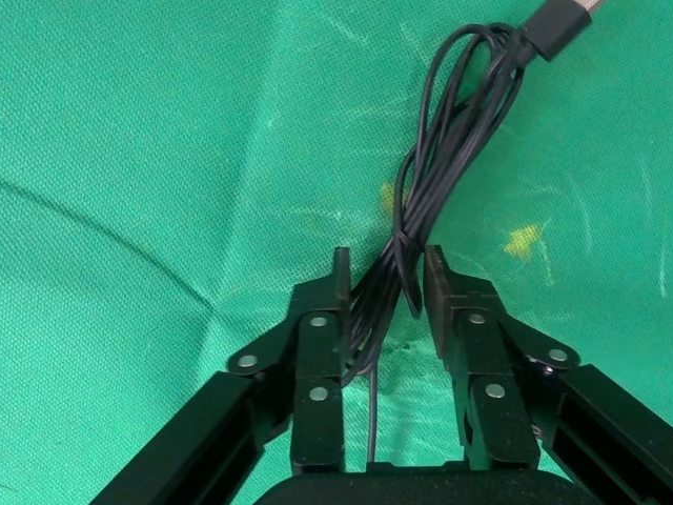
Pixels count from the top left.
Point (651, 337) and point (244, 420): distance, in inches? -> ~7 in
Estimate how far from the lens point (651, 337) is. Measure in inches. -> ~8 in
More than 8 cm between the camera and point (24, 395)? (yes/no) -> yes
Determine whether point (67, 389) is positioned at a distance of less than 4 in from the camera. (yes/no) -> no
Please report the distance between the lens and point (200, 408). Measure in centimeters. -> ~8 cm
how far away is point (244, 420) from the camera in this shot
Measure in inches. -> ~3 in
